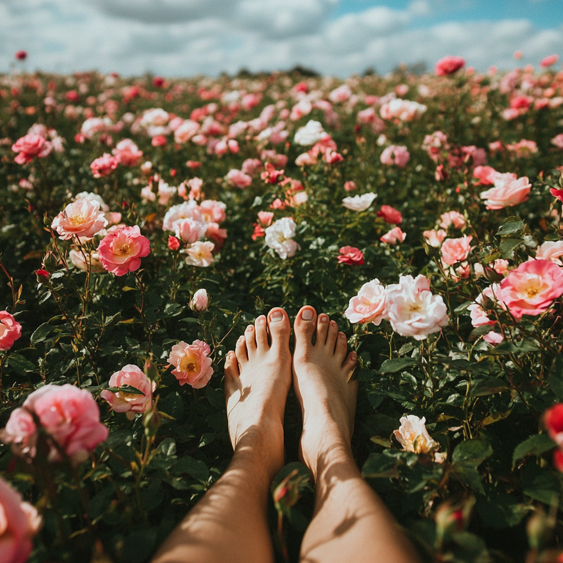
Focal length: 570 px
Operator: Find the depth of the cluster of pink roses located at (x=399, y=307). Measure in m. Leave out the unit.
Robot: 0.740
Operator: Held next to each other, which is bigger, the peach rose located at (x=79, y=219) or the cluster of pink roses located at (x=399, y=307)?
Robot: cluster of pink roses
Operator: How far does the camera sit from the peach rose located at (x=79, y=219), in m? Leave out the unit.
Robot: 0.866
